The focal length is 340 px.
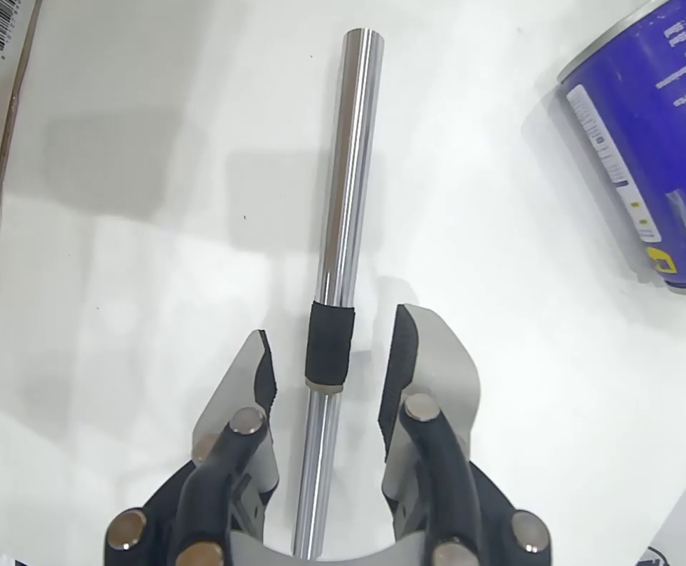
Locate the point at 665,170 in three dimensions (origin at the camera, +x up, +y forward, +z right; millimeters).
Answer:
(37, 110, 105)

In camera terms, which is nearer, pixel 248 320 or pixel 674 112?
pixel 674 112

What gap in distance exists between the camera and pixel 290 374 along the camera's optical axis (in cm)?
15.9

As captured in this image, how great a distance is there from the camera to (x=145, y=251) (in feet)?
0.523

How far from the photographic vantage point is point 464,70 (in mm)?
147

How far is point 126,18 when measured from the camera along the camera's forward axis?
153 mm

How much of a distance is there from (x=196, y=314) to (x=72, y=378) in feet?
0.245

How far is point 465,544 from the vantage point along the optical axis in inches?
2.19

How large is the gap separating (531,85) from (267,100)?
0.110 metres

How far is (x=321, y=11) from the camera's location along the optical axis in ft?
0.487

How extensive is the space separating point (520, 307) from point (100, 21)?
0.739 feet

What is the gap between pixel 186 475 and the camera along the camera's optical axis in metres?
0.076

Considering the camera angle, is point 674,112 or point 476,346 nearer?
point 674,112

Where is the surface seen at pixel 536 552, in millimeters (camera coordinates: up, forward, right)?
(-49, 57, 35)

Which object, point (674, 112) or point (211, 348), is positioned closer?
point (674, 112)

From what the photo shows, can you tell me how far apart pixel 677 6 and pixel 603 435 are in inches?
6.50

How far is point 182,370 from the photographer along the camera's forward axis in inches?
6.38

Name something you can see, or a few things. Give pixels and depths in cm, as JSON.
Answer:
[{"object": "shiny metal rod", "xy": [347, 177], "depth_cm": 14.1}, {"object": "blue spray can", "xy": [682, 155], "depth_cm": 10.5}]
